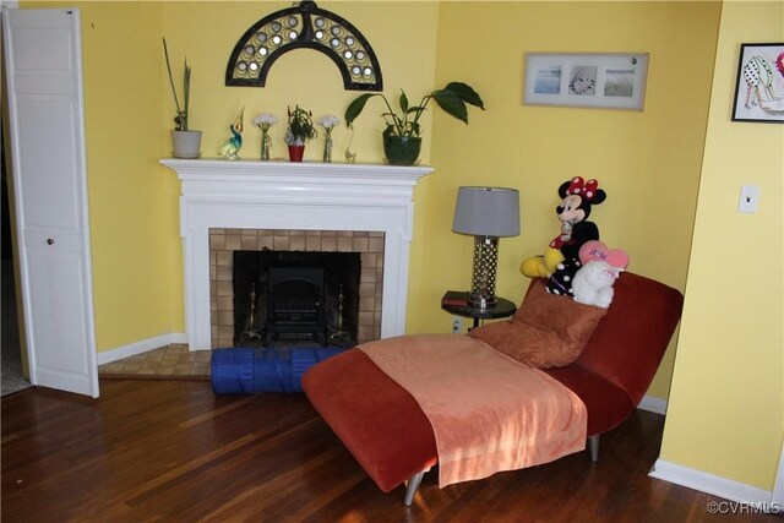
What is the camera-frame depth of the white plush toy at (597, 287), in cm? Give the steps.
Opposite edges: (601, 260), (587, 305)
True size across the line of sight ~ 22.0 cm
Size in the image = sqrt((601 - 587)**2 + (305 - 260)**2) = 47 px
Focal length ~ 660 px
Distance from the camera = focal length * true size / size in the image = 660 * 22.0 / 47 = 308.9 cm
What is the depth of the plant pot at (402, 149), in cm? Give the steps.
Opposite edges: (383, 149), (420, 149)
True size across the line of sight ~ 22.0 cm
Size in the image = 420 - 383 = 37 px
Distance from the camera = focal length * true size / size in the image = 660 * 22.0 / 37 = 392.4 cm
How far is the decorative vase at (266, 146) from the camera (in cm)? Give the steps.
Opposite edges: (266, 133), (265, 160)
True size across the line of sight ~ 16.8 cm
Size in the image = sqrt((266 - 265)**2 + (160 - 133)**2) = 27 px
Distance from the camera = focal length * true size / size in the image = 660 * 16.8 / 27 = 410.7 cm
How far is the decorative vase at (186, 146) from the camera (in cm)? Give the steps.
Opposite edges: (171, 144), (201, 144)
True size across the line of sight ~ 17.0 cm
Size in the image = 201 - 171 = 30 px
Distance from the camera = focal length * true size / size in the image = 660 * 17.0 / 30 = 374.0 cm
